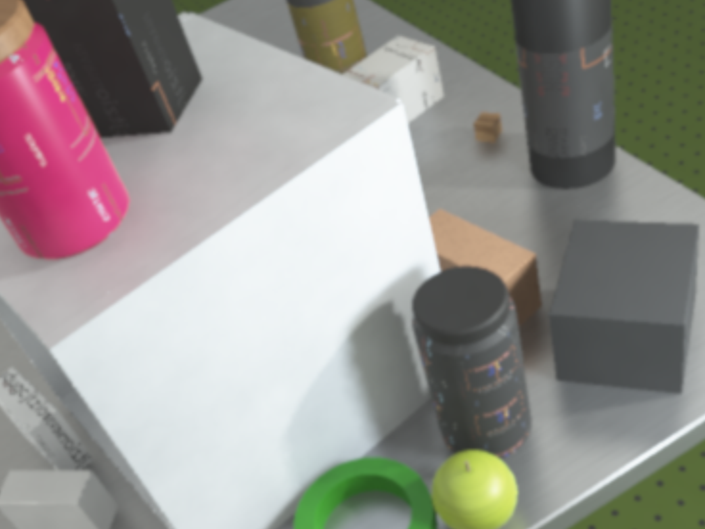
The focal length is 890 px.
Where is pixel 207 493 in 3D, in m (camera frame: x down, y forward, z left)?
(0.166, 0.637, 0.105)

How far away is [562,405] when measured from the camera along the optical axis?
0.731 m

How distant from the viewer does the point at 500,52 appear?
2.733 m

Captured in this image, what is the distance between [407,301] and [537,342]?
15.8 centimetres

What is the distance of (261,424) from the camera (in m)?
0.644

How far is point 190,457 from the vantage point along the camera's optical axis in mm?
611

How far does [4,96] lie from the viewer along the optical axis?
492mm

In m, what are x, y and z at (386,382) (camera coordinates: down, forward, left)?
(0.096, 0.719, -0.027)

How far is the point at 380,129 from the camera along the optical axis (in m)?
0.603

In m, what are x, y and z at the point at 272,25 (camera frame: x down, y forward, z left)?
(-0.355, 1.372, 0.120)

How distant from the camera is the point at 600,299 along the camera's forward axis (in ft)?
2.287

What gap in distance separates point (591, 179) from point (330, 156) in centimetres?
42.6

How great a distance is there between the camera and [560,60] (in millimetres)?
836

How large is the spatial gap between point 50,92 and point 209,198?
117mm

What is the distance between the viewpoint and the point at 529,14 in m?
0.820
